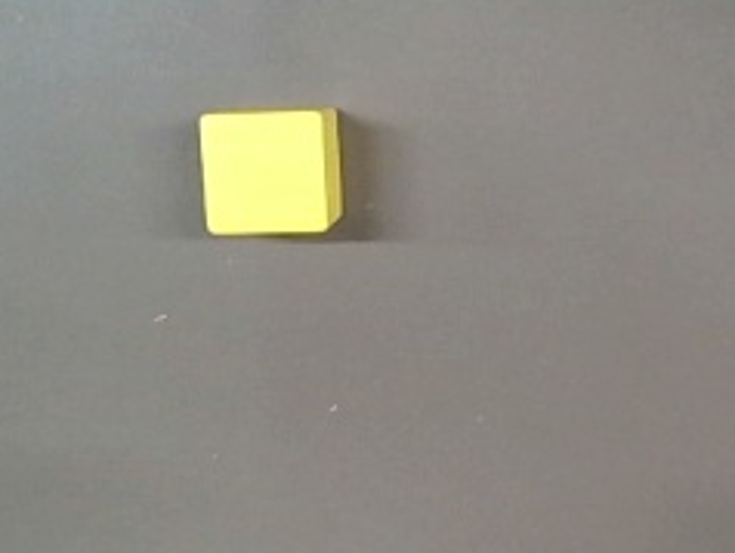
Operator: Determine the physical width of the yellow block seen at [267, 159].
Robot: Approximately 5.3 centimetres
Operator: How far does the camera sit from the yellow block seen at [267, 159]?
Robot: Approximately 48.1 centimetres
